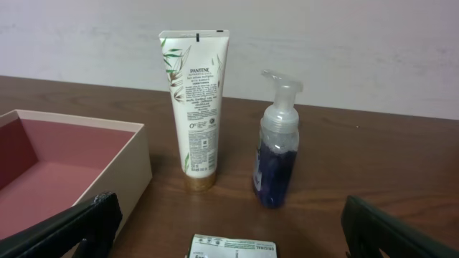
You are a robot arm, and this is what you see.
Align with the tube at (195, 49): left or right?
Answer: Left, I think.
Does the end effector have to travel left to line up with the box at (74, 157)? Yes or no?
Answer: Yes
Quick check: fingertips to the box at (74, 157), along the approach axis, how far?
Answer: 22.6 cm along the approach axis.
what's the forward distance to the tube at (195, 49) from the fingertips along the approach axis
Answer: Something like 17.8 cm.
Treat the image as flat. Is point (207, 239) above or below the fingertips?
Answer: In the image, point (207, 239) is below the fingertips.
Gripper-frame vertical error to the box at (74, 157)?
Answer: Go 11.4 cm down.
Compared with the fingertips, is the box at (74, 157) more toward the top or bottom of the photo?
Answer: The box at (74, 157) is nearer the top of the photo than the fingertips.
